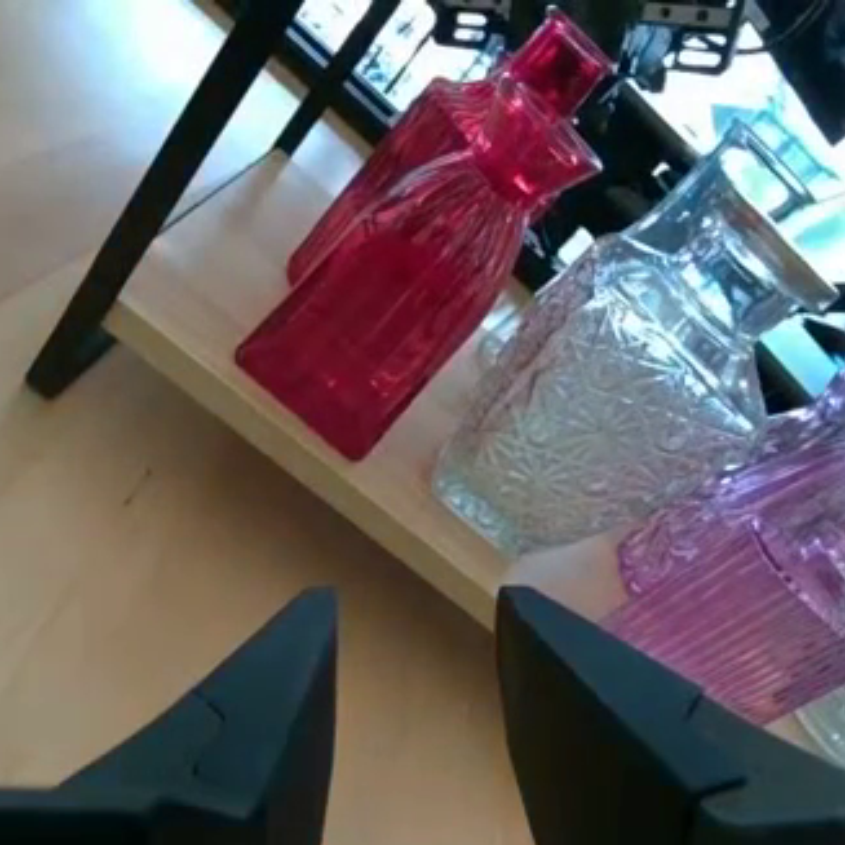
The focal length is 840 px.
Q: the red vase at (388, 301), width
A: Approx. 0.046 m
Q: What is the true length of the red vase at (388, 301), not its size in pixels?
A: Approx. 0.111 m
